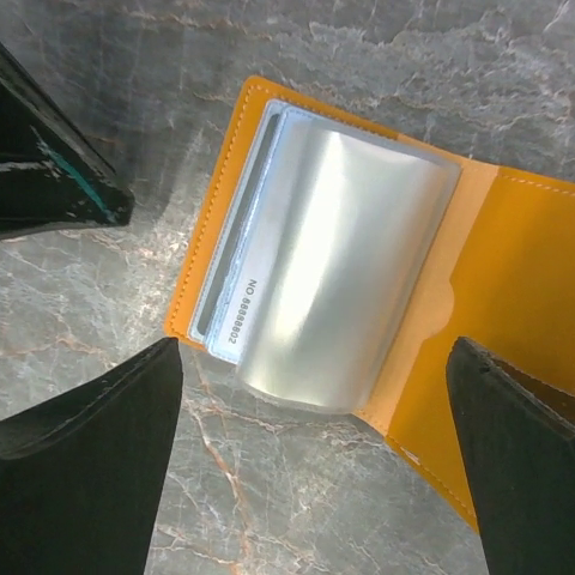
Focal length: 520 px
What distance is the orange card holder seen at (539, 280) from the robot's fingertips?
68 millimeters
